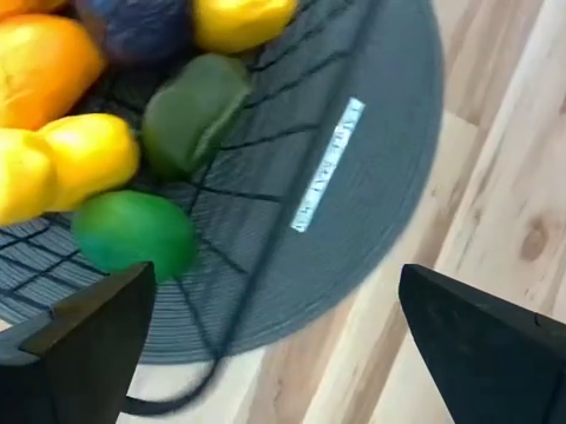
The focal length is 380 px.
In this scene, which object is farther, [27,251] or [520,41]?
[520,41]

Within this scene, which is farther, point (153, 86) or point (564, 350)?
point (153, 86)

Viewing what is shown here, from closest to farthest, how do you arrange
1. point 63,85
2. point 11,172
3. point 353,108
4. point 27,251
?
point 11,172, point 63,85, point 27,251, point 353,108

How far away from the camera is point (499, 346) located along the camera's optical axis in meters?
0.075

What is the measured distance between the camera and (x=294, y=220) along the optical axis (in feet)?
0.846

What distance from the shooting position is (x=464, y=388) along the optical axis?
0.277ft

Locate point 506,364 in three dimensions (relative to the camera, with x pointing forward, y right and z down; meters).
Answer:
(0.073, 0.041, 0.028)

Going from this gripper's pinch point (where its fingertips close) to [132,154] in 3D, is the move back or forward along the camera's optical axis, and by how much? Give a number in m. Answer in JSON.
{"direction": "forward", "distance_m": 0.094}

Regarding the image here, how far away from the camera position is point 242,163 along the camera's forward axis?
0.825 feet

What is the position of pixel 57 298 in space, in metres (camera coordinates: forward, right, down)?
(0.228, -0.142, 0.055)

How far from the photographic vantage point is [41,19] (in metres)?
0.185

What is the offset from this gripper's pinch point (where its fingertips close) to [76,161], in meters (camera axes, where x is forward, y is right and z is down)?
(0.073, -0.105, -0.045)

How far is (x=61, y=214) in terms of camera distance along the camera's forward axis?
0.228 meters

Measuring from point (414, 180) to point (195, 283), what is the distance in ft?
0.546

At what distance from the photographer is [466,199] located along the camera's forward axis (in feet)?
0.934

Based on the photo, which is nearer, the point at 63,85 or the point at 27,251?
the point at 63,85

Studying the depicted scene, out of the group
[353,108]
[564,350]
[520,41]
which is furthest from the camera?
[520,41]

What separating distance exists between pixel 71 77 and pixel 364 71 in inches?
7.34

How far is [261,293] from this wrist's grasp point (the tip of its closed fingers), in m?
0.148

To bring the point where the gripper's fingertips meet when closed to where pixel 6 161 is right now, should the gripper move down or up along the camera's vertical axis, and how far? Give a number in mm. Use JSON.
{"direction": "up", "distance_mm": 41}

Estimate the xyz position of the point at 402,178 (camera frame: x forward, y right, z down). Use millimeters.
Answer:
(274, 82, -23)

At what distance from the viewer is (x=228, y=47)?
0.711 ft

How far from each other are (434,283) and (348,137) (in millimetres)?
185

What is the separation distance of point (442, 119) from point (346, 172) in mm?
82

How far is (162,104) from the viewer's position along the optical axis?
19.6cm

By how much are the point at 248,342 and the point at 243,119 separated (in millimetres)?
148

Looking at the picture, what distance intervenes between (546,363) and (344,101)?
0.736ft
